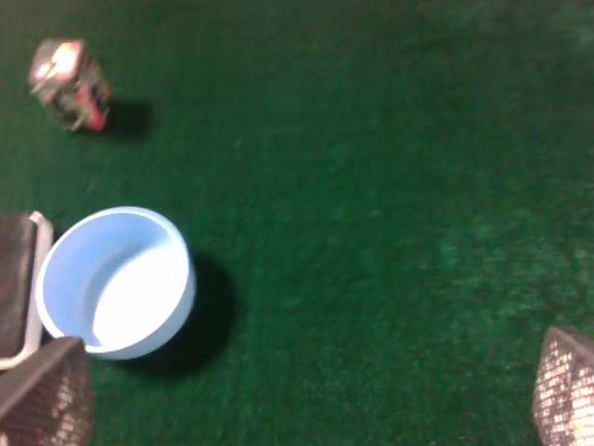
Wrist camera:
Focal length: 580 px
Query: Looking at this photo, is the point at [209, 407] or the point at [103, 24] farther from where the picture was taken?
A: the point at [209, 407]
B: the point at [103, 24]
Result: B
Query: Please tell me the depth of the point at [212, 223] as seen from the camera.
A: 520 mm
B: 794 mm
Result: A
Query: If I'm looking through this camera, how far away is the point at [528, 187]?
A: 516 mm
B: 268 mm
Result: A
